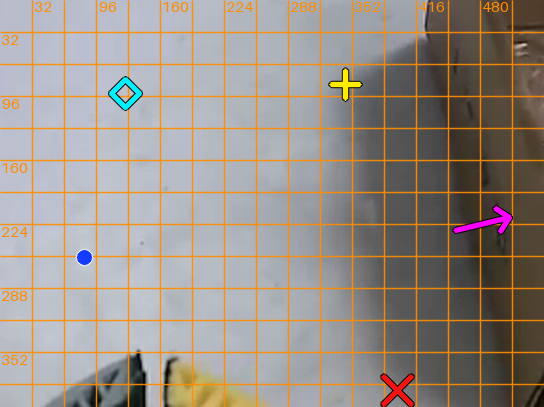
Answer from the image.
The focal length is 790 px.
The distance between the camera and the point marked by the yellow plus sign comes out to 26.4 centimetres.
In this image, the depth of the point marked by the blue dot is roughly 21.9 centimetres.
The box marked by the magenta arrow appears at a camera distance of 19.3 centimetres.
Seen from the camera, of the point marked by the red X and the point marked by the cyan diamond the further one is the point marked by the cyan diamond.
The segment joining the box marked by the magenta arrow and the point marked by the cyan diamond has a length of 13.1 centimetres.
